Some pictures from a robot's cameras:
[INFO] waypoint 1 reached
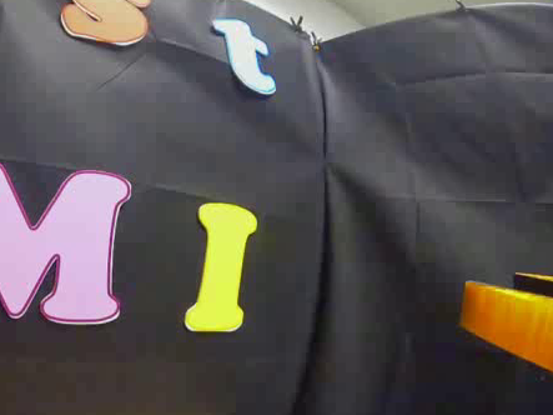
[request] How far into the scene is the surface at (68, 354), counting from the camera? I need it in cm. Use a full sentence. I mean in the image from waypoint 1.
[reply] From the lens, the surface at (68, 354) is about 61.6 centimetres away.
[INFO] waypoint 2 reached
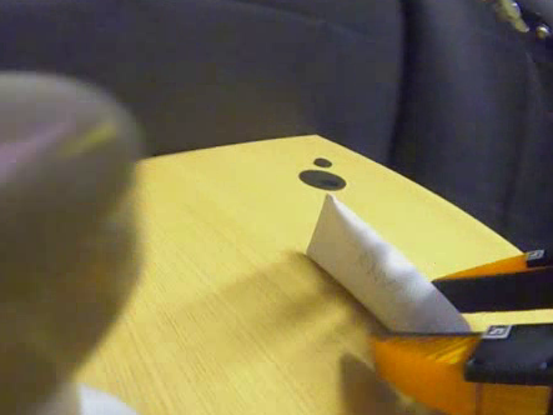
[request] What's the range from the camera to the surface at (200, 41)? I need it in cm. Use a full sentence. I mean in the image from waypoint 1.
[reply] The photo places the surface at (200, 41) at a depth of 91.7 centimetres.
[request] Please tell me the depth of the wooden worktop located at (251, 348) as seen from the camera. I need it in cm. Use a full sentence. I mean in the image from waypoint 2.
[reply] The distance from the camera to the wooden worktop located at (251, 348) comes out to 23.6 centimetres.
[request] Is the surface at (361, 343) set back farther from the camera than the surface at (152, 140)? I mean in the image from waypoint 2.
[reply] no
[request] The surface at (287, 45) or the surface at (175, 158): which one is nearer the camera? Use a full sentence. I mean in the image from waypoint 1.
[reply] Looking at the surface at (287, 45) and the surface at (175, 158), the camera sits closer to the surface at (175, 158).
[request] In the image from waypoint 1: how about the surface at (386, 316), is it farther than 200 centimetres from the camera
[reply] no
